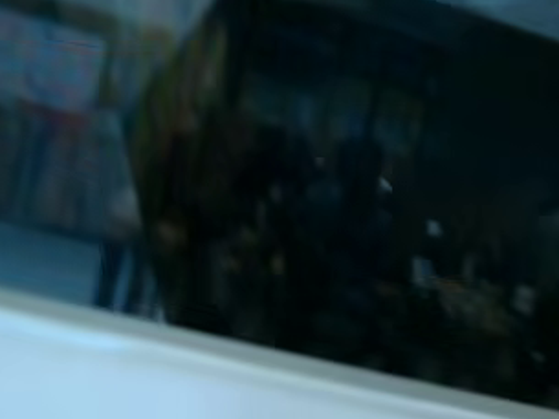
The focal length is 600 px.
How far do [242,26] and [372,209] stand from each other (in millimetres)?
238

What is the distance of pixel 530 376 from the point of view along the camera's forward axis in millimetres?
698

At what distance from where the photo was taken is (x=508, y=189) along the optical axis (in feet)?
2.19

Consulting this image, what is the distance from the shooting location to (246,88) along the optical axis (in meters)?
0.65

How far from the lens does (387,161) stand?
0.66m

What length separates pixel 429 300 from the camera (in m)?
0.68

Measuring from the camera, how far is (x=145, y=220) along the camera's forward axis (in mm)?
662

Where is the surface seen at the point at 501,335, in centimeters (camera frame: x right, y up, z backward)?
(26.9, -15.3, -69.0)

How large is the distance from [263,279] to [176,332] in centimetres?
11.3

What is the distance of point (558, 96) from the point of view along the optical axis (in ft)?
2.15

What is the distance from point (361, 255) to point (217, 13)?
0.30m

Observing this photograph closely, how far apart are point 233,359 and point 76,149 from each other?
0.28 meters

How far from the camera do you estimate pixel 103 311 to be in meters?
0.67

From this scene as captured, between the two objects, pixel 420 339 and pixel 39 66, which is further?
pixel 420 339

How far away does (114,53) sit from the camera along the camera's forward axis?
2.096 ft

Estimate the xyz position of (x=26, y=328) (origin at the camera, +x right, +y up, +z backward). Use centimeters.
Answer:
(-26.1, -12.5, -63.9)

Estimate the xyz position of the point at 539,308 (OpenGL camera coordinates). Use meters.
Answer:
(0.316, -0.120, -0.687)

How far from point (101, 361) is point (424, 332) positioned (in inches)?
14.30

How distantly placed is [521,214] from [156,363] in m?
0.44
